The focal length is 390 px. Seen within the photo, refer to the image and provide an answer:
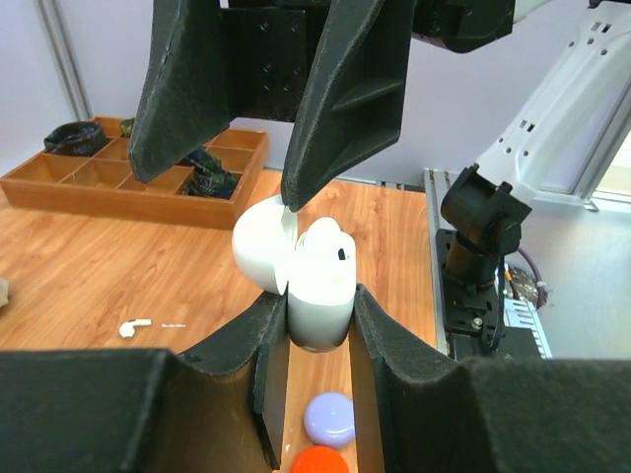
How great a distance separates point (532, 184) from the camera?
404 mm

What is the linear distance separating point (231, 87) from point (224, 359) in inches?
5.86

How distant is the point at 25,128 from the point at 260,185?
1.479 feet

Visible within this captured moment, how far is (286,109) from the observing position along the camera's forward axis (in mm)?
188

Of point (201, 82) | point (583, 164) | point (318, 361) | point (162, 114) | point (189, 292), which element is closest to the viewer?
point (162, 114)

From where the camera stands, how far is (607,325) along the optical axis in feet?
1.54

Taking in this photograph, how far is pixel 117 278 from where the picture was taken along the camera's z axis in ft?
1.58

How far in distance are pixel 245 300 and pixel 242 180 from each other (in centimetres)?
20.9

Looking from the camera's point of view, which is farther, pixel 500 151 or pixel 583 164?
pixel 583 164

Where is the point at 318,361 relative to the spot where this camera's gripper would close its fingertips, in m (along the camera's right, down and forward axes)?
(-0.002, 0.109, 0.257)

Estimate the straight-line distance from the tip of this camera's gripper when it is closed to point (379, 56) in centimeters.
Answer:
9.5

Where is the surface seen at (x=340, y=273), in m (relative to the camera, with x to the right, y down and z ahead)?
(0.006, 0.010, 0.116)

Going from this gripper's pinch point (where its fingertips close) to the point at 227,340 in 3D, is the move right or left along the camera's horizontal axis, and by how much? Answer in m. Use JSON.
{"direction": "left", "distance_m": 0.020}

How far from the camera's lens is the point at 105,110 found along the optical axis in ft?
2.67

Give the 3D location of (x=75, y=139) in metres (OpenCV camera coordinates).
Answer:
(-0.421, -0.172, 0.650)

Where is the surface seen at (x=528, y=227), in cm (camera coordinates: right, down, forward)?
(34.4, -2.1, 63.4)

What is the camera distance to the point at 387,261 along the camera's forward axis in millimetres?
541

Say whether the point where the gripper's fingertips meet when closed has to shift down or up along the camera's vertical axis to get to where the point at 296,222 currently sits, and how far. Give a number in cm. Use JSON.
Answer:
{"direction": "up", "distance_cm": 2.5}

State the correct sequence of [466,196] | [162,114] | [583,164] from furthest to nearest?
[583,164]
[466,196]
[162,114]

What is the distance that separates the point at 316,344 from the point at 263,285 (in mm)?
24

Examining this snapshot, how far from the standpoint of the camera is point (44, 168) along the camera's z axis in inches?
24.36

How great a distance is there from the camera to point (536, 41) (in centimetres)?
61.9

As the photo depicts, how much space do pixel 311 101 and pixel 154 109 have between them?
0.06 m

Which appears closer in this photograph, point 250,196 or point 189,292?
point 189,292

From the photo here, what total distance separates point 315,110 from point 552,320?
1.561ft

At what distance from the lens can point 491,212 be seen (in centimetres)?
41.1
